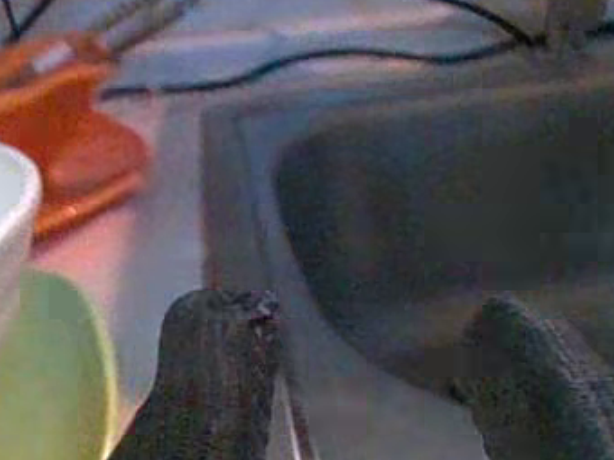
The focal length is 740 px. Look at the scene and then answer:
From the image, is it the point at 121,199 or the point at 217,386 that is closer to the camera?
the point at 217,386

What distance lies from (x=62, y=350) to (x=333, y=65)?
38.2 centimetres

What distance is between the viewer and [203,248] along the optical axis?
0.305 m

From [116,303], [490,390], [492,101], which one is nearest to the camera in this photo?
[490,390]

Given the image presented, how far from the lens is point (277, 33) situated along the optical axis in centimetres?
53.8

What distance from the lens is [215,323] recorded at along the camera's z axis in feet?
0.291

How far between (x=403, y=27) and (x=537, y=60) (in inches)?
3.91

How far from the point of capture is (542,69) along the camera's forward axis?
0.514 meters

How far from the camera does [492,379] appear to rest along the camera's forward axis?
92 millimetres

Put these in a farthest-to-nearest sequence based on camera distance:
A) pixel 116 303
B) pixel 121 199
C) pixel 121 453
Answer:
pixel 121 199 > pixel 116 303 > pixel 121 453

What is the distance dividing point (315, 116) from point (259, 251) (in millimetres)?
187

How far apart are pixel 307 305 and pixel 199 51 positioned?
326mm

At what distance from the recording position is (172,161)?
0.410m

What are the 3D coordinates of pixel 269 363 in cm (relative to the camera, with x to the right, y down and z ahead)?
(-0.5, 1.7, 9.0)

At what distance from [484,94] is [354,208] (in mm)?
118

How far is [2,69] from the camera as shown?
1.337 ft

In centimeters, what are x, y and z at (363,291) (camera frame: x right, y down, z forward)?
(3.7, 4.1, 47.5)

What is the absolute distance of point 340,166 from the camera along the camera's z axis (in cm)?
45.3

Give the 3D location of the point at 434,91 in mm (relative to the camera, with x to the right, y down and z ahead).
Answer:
(85, -92, 493)

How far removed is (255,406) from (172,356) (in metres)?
0.012

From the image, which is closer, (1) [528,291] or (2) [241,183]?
(2) [241,183]

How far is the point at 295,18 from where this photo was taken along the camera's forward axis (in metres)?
0.539

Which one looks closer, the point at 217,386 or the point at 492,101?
the point at 217,386
